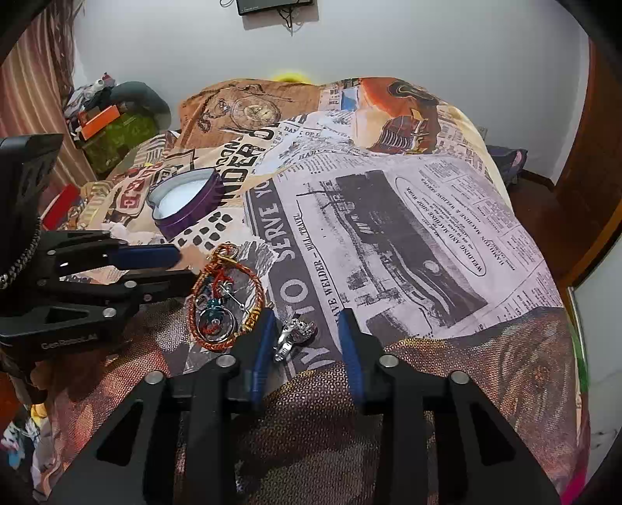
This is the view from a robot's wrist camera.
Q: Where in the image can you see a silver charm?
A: (294, 336)
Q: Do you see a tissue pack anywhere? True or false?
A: False
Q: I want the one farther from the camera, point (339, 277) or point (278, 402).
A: Point (339, 277)
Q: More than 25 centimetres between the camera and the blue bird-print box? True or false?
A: Not visible
